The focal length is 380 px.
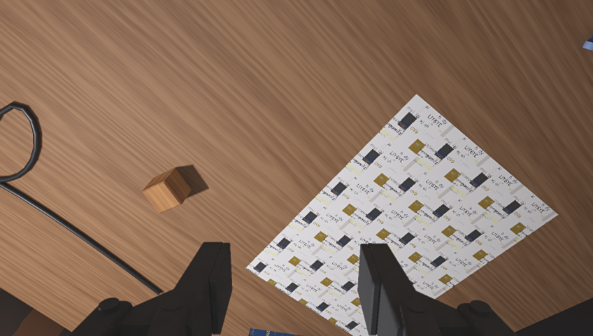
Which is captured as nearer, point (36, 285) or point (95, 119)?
point (95, 119)

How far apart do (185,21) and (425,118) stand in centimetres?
24.5

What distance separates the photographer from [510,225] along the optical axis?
417 mm

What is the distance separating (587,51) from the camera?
326 millimetres

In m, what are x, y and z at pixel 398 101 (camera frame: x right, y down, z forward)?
(0.098, -0.064, 0.364)

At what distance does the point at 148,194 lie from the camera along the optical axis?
0.407m

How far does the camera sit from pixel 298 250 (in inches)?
18.28

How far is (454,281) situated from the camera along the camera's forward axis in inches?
18.19

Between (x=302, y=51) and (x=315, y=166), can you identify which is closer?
(x=302, y=51)

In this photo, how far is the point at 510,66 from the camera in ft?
1.110

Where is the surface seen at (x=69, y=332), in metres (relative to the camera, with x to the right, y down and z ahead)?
(-0.370, 0.268, 0.618)

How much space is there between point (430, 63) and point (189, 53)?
0.225m

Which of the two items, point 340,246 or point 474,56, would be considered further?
point 340,246

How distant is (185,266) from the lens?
49.6 cm

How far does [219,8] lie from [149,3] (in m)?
0.065

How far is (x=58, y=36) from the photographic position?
36.7cm

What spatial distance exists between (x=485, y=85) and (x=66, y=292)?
1.968ft
